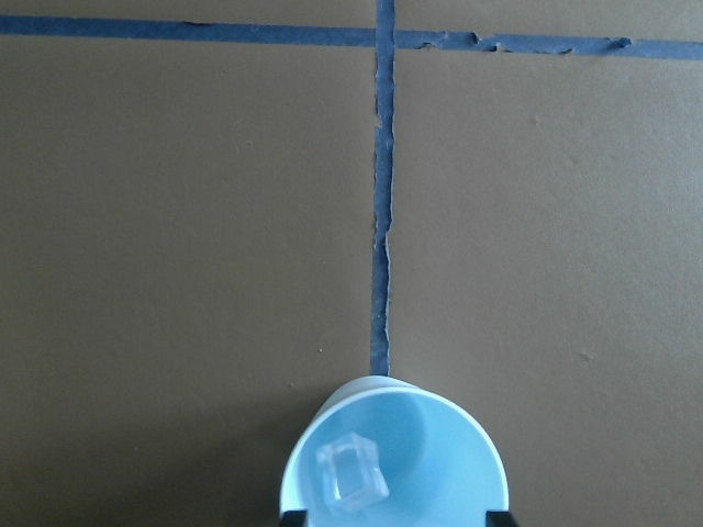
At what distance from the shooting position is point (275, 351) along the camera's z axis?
9.98 inches

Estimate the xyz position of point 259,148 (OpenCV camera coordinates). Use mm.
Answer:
(-47, -57, 258)

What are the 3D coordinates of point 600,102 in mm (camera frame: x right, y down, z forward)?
(131, -84, 268)

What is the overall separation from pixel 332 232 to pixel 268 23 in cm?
11.3

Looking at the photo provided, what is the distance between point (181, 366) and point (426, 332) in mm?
123

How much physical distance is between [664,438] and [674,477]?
20 millimetres

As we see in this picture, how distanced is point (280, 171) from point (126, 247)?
0.09 meters

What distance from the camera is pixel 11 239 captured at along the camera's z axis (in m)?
0.25

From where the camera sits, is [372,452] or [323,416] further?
[372,452]

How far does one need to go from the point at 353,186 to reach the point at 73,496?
0.20 m

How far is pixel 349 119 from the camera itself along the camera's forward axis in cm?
26.1

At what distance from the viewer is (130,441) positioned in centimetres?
24.8

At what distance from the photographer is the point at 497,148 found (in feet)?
0.87

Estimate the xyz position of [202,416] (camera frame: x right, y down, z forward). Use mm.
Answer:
(-74, 76, 250)

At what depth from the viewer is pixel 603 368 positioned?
0.26m

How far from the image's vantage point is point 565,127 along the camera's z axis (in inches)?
10.49

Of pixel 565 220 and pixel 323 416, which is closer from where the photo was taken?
pixel 323 416

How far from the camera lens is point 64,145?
0.25 meters

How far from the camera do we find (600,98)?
268 millimetres

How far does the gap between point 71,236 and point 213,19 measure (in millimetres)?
131
